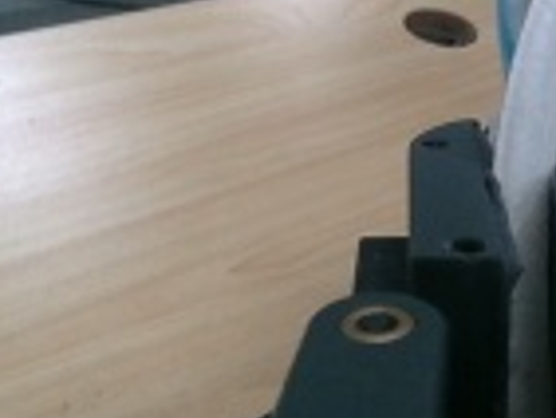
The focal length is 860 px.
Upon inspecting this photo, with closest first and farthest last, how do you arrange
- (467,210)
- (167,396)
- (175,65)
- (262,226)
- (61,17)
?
(467,210)
(167,396)
(262,226)
(175,65)
(61,17)

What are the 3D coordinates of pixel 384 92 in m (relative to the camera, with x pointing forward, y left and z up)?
(0.480, -0.060, 0.065)

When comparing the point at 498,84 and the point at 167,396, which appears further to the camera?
the point at 498,84

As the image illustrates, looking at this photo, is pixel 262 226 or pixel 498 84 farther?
pixel 498 84

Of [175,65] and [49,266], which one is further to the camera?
[175,65]

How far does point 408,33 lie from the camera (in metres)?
0.54

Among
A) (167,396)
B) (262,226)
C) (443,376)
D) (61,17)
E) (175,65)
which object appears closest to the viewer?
(443,376)

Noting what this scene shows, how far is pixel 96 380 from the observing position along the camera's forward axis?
1.041 ft

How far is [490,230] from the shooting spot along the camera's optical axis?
0.09 m

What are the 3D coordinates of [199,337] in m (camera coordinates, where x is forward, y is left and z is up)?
(0.335, 0.028, -0.048)

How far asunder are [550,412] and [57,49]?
431mm

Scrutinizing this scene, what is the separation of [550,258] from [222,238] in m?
0.29

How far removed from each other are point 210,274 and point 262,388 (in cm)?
6.2

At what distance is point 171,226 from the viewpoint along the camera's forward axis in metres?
0.38

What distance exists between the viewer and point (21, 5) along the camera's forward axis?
181.7 cm

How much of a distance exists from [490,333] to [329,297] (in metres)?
0.27

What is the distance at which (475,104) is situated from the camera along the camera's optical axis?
48.2cm

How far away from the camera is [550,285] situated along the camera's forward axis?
96 millimetres

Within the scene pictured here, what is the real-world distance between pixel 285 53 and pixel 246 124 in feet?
0.26

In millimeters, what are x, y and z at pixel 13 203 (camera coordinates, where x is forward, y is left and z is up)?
(387, 107, 2)

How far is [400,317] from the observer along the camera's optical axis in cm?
7.7

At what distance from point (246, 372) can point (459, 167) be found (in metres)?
0.23

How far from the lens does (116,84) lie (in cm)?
46.3
